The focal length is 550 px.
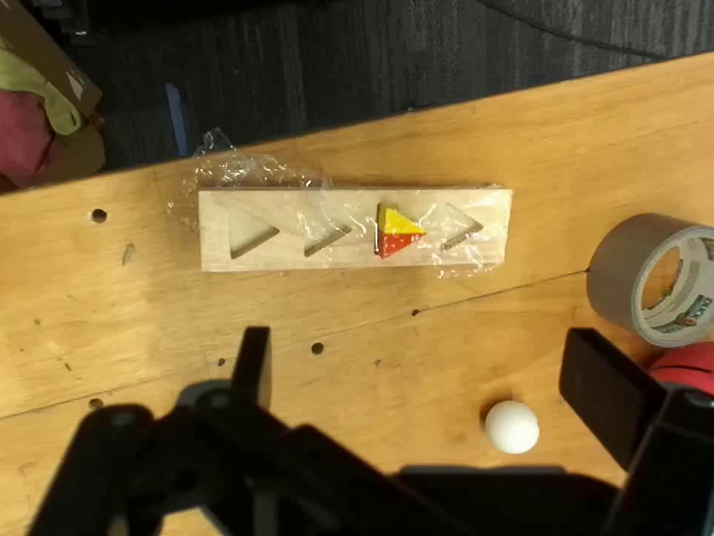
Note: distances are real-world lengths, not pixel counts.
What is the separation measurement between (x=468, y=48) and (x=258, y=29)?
0.465m

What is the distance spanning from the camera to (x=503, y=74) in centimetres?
127.6

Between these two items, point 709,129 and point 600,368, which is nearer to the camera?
point 600,368

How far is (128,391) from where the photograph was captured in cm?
37.0

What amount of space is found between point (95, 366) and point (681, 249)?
456mm

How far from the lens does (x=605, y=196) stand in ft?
1.407

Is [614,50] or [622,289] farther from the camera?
[614,50]

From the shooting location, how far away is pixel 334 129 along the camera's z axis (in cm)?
36.3

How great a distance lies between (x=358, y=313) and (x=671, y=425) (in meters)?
0.300

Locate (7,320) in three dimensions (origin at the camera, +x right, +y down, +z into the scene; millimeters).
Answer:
(-226, 34, 337)

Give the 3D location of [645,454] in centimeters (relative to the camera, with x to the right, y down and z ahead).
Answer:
(4.8, 3.1, 9.5)

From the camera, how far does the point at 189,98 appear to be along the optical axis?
1.112m

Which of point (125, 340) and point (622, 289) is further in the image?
point (622, 289)

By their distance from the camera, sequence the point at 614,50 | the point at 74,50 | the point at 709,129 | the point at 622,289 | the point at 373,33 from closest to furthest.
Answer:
the point at 622,289
the point at 709,129
the point at 74,50
the point at 373,33
the point at 614,50

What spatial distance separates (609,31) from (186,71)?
0.968 m

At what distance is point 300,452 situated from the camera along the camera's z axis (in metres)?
0.090

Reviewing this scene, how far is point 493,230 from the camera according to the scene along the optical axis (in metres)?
0.397

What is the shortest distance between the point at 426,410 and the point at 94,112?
908 millimetres

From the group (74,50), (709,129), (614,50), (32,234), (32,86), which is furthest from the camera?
(614,50)

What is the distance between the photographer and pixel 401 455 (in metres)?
0.442

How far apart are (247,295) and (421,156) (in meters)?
0.155

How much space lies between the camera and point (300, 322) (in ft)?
1.280

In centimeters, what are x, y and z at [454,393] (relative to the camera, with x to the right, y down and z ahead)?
(7.6, 10.0, 43.9)
